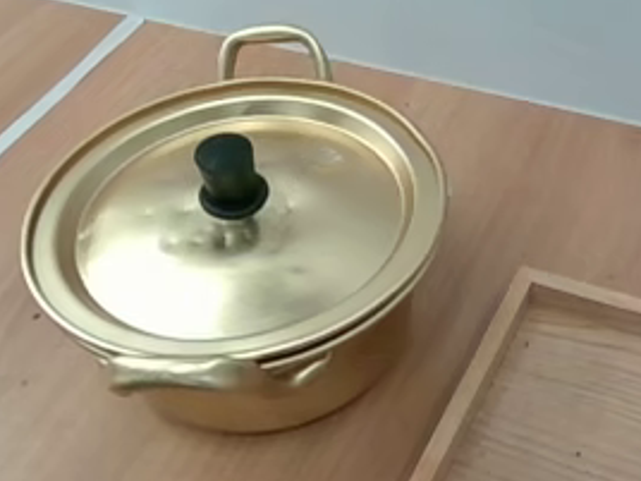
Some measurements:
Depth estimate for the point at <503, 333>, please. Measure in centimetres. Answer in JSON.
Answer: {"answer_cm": 38.2}
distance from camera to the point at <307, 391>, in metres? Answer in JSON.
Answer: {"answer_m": 0.360}
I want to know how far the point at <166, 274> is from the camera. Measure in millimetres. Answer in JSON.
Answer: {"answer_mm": 363}
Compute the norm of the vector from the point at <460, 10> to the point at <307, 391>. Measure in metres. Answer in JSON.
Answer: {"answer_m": 0.254}
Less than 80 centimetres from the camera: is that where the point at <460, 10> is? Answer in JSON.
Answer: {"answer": true}
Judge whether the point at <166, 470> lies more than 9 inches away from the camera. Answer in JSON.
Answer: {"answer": true}
